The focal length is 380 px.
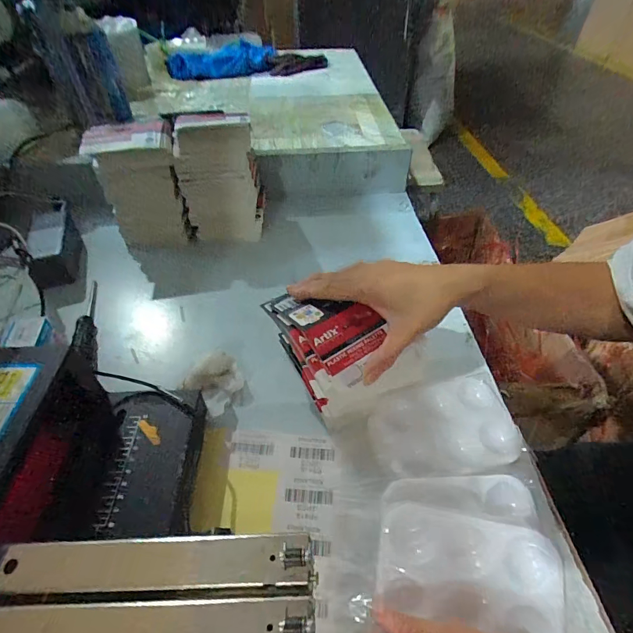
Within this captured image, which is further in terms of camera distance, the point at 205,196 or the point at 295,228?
the point at 295,228

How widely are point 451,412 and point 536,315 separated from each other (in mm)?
121

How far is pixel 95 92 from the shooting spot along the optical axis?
685mm

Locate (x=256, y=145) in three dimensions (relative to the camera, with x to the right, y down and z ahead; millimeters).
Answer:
(-110, -311, 689)

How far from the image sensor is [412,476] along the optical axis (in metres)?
0.323

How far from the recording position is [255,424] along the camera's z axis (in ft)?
1.286

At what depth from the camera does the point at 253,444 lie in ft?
1.239

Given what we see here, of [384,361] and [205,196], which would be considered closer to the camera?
[384,361]

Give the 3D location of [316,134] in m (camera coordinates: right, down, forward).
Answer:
(-0.001, -0.355, 0.736)

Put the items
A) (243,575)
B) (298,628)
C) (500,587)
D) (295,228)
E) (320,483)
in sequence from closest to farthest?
(298,628) → (243,575) → (500,587) → (320,483) → (295,228)

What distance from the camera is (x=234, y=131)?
1.710 feet

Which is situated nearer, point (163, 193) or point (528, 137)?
point (163, 193)

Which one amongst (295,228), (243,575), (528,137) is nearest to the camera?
(243,575)

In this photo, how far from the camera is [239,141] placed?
53.4 cm

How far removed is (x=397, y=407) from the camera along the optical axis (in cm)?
36.5

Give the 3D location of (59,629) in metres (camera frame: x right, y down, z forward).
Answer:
(-0.134, 0.164, 0.198)

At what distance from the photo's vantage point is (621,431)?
0.579m

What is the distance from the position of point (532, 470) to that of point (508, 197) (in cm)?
158.2

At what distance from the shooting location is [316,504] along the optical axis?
0.340 meters

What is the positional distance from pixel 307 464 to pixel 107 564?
0.601 feet

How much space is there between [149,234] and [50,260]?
138mm

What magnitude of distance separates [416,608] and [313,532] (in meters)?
0.095

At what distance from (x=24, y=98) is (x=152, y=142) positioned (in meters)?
0.337
